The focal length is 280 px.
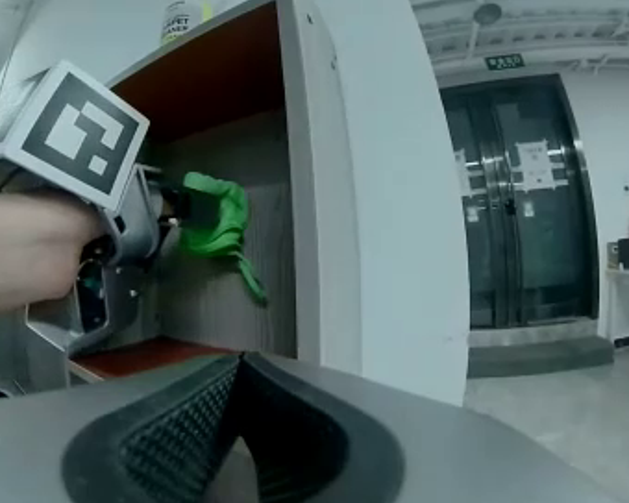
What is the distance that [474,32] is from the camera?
179.9 centimetres

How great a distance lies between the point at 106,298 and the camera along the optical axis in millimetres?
142

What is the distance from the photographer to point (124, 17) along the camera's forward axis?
38.6cm

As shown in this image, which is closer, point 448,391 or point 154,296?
point 448,391

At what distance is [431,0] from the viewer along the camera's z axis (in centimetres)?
156.1

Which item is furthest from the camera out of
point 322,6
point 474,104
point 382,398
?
point 474,104

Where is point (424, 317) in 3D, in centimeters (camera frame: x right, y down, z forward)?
(9.4, 5.6, 24.1)

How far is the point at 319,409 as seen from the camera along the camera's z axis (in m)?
0.074

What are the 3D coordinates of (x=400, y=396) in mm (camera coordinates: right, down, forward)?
(28, 44, 84)

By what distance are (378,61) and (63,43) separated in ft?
3.136

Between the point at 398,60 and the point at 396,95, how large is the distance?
4.0cm

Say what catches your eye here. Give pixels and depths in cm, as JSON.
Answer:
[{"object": "green cloth", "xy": [228, 219], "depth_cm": 26.8}]

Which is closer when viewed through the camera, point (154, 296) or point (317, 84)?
point (317, 84)

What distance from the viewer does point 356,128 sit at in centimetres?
25.5

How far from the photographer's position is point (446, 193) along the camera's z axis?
0.236 meters

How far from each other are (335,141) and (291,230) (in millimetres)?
112

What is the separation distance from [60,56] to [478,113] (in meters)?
3.304

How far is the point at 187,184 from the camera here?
24.4 centimetres
